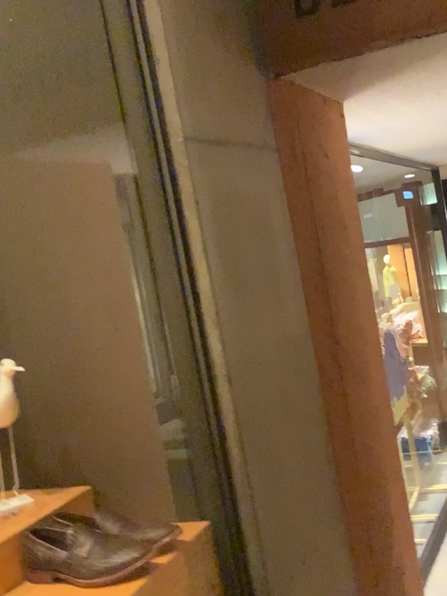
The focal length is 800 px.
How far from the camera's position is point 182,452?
1.72 metres

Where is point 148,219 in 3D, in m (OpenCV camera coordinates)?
(-0.15, -0.16, 1.68)

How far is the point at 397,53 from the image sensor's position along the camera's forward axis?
82.4 inches

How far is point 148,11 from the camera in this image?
5.33ft

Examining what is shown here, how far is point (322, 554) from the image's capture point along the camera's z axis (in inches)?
80.9

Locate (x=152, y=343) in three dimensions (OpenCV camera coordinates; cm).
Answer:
(-15, 10, 172)

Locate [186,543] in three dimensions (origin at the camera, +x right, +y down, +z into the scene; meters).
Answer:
(-0.07, 0.49, 1.62)

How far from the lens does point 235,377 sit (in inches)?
68.1

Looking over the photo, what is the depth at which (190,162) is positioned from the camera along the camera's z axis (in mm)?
1675

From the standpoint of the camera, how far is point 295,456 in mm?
1971

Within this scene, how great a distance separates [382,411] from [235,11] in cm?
127

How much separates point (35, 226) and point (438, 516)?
370 cm

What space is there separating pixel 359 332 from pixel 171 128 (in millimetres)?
1064

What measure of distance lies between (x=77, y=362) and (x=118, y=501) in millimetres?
325

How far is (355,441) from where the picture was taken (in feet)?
7.57

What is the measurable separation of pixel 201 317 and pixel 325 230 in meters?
0.84

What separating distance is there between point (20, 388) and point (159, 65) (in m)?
0.80

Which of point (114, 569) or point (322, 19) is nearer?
point (114, 569)

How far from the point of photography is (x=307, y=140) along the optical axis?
2.32 meters
